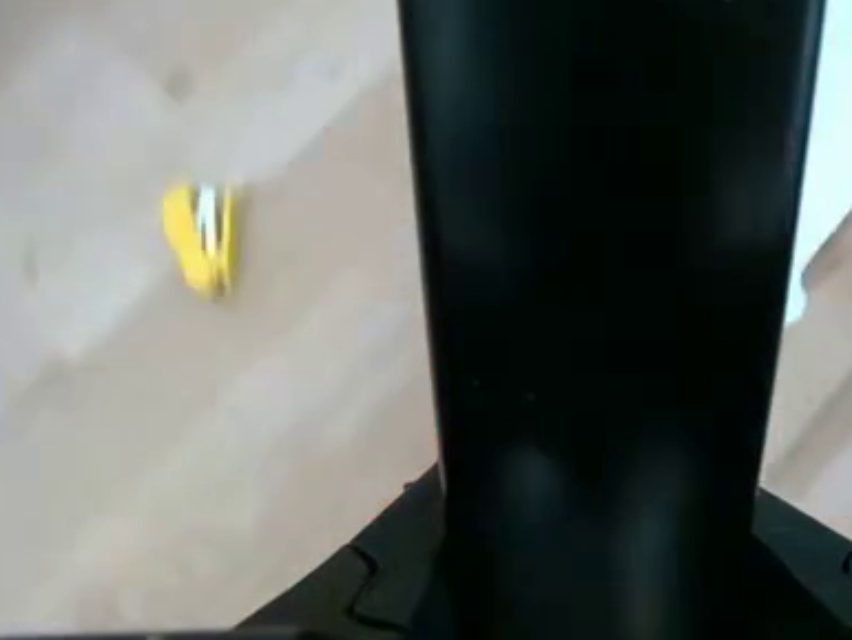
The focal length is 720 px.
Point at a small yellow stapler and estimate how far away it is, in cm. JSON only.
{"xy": [198, 207], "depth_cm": 26.7}
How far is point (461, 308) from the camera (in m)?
0.062
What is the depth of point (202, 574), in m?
0.271
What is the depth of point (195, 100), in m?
0.282
